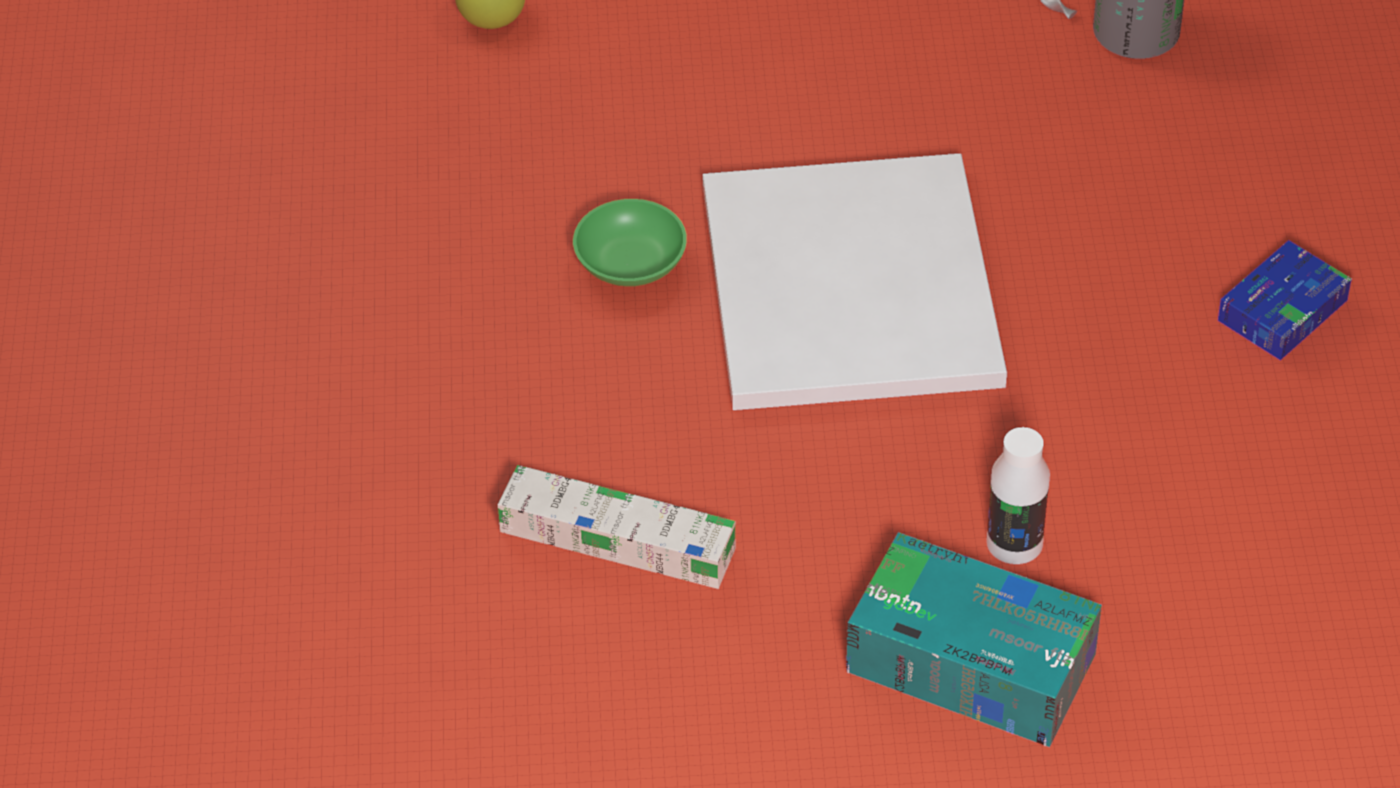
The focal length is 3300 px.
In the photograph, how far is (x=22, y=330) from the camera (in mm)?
2818

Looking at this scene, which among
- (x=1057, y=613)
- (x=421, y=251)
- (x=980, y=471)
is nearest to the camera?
(x=1057, y=613)

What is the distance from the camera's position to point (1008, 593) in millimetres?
2533

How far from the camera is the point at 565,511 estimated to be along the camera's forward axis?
2.631 m

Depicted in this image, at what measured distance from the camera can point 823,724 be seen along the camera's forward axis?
253.5 cm

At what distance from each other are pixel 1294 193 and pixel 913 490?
482 millimetres

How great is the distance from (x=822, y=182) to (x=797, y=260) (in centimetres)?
9.6

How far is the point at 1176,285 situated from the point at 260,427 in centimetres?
78.7

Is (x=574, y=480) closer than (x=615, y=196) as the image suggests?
Yes

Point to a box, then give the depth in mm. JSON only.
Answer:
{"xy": [851, 282], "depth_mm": 2810}

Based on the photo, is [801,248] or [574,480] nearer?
[574,480]

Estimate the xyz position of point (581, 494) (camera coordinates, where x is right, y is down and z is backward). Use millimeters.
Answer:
(-95, 80, -2642)

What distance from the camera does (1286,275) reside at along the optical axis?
2796 millimetres

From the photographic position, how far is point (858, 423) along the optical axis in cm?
273.4

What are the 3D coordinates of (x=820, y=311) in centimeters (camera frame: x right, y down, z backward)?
(10.2, -7.0, -278.9)

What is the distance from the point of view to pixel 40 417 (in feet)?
9.031

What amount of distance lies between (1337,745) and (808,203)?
685mm

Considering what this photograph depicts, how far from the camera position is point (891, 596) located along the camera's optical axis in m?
2.533
